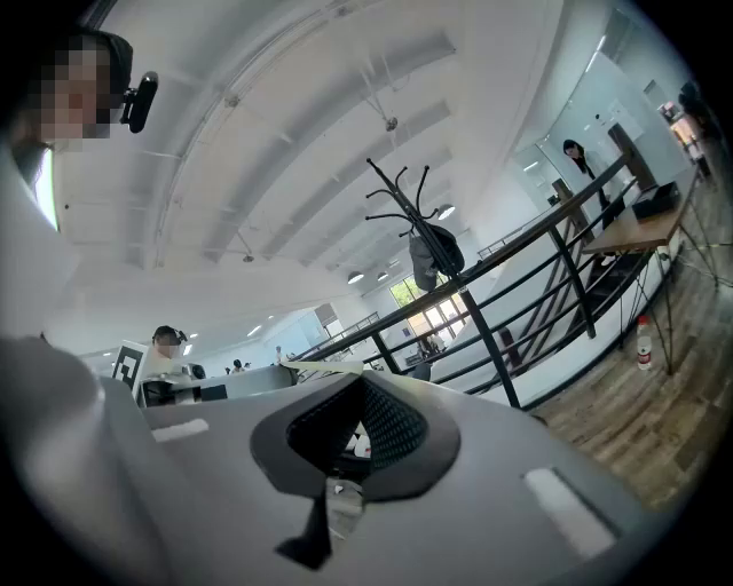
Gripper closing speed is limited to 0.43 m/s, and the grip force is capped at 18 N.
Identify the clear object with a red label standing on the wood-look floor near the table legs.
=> It is a plastic bottle.
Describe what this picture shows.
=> A fisheye view from a gripper shows a bright indoor space with a white ceiling, a dark railing, a coat stand, a wooden table and several people.
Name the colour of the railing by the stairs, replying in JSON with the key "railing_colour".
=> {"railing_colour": "black"}
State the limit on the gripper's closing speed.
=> 0.43 m/s
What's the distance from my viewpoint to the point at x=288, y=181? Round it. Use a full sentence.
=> The distance from the camera to the point at x=288, y=181 is 8 feet.
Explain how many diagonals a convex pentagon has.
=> A convex pentagon has five diagonals, because each of its five vertices joins two non-adjacent vertices and each diagonal is shared by two vertices.
